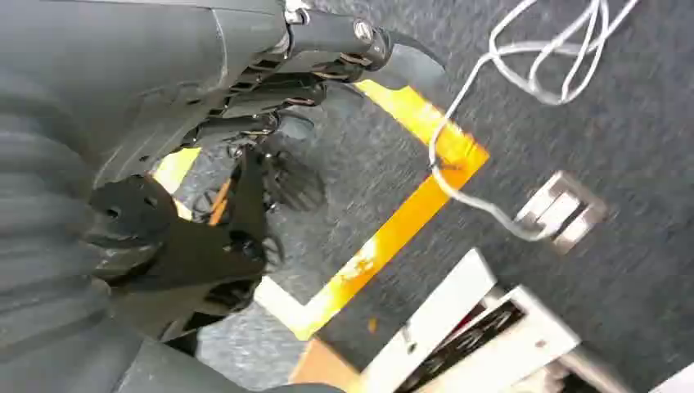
Prompt: Check whether the distance from the camera to the point at (450, 59) is below 30cm.
Response: No.

